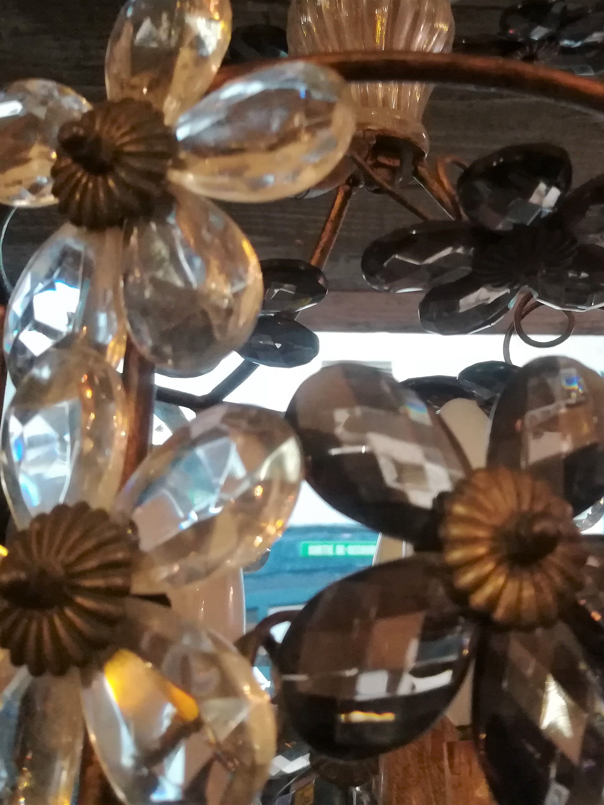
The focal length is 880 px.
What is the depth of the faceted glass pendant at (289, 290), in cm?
51.5
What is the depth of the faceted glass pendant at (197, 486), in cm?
24.0
